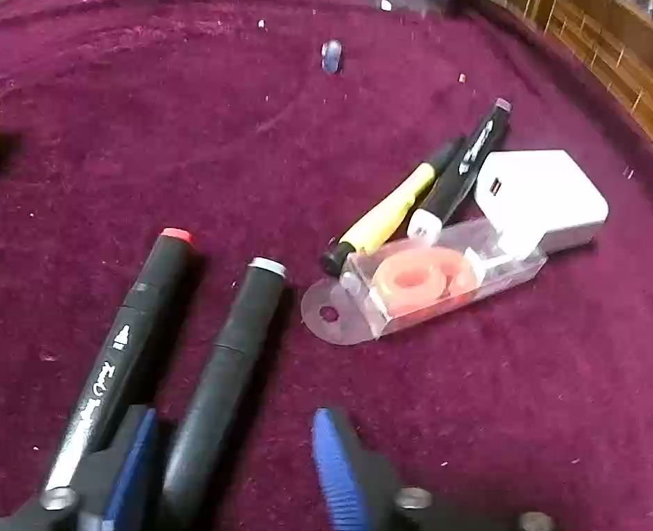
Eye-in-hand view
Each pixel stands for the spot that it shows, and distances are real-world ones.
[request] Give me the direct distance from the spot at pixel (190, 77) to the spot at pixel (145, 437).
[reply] Around 21.5cm, point to point.
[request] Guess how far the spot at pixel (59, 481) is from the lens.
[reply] Maybe 8.5cm.
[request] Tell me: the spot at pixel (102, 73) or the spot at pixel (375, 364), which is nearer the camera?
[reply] Looks like the spot at pixel (375, 364).
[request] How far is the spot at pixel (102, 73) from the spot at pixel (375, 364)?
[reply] Roughly 23.9cm in a straight line.
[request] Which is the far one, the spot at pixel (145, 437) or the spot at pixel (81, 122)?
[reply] That's the spot at pixel (81, 122).
